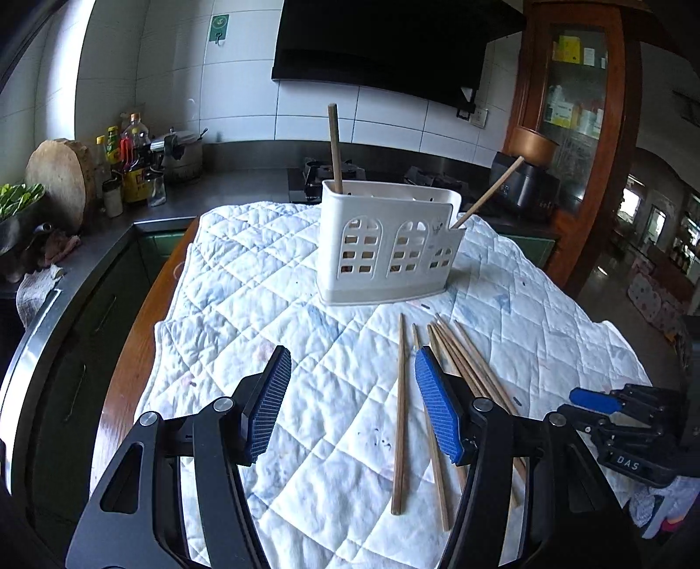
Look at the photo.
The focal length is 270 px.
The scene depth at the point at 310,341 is 0.29 metres.
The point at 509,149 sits 0.93 metres from the camera.
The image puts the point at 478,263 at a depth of 0.49 metres.
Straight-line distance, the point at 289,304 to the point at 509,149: 1.15 metres.
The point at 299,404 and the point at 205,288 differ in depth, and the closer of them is the point at 299,404.
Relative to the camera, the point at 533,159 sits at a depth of 0.83 metres.
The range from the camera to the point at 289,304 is 0.33 metres.
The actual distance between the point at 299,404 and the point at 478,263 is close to 0.43 metres.
